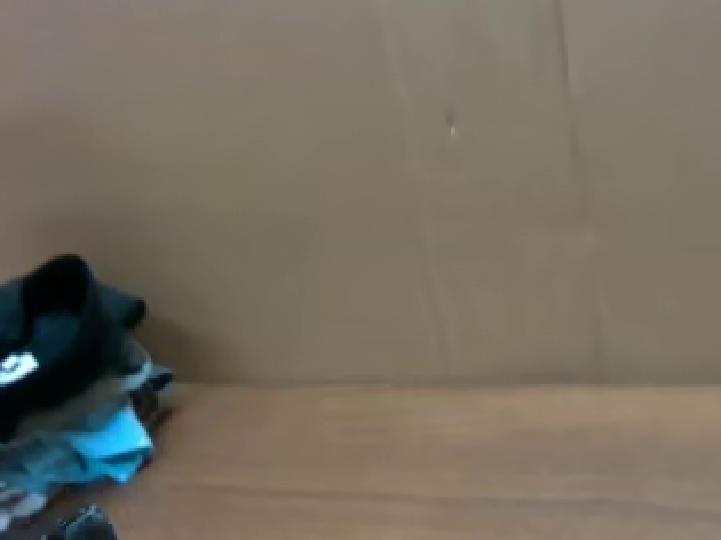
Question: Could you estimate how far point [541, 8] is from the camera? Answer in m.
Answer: around 0.555 meters

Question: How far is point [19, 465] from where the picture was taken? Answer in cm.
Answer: around 65.7 centimeters

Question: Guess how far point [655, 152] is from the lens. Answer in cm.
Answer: around 56.6 centimeters

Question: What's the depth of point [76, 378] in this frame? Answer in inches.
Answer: around 25.5 inches

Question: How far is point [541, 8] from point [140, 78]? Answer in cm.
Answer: around 37.1 centimeters

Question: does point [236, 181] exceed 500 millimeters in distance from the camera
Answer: yep

